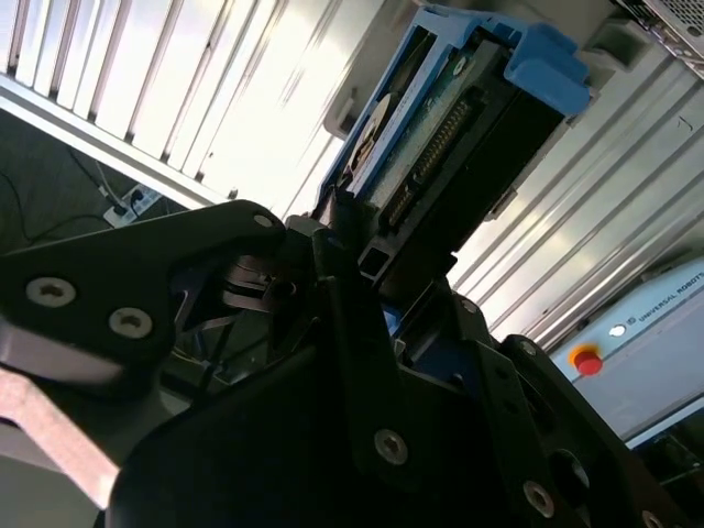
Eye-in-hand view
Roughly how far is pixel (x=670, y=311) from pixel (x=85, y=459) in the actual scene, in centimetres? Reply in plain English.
The direct distance between pixel (x=670, y=311) and pixel (x=85, y=459) works out to 59.0 centimetres.
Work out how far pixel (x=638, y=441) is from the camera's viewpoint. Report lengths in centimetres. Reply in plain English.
Looking through the camera, pixel (x=638, y=441) is about 61.0 centimetres away.
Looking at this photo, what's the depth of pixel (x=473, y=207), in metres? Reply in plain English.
The z-distance from the camera to pixel (x=473, y=207) is 0.117 metres.
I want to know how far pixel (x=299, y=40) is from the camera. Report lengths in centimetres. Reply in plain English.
The depth of pixel (x=299, y=40) is 39.8 centimetres.
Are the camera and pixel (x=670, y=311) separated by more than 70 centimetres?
No
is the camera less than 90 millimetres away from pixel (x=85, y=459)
Yes
